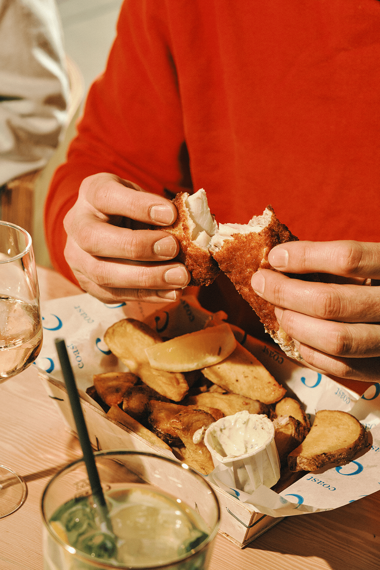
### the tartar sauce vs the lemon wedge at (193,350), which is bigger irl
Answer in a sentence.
In reality, between the tartar sauce and the lemon wedge at (193,350), the bigger object is the lemon wedge.

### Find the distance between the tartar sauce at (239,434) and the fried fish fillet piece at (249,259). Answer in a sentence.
A string stretched from the tartar sauce at (239,434) to the fried fish fillet piece at (249,259) would measure 13cm.

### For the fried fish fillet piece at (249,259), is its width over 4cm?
Yes.

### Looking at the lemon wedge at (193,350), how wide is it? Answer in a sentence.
The span of the lemon wedge at (193,350) from edge to edge is 3cm.

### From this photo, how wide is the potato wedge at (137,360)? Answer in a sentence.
To fit around the potato wedge at (137,360), the fingers should spread 4cm.

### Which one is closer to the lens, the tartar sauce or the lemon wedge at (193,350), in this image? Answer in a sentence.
Of the lemon wedge at (193,350) and the tartar sauce, the one nearer the lens is the tartar sauce.

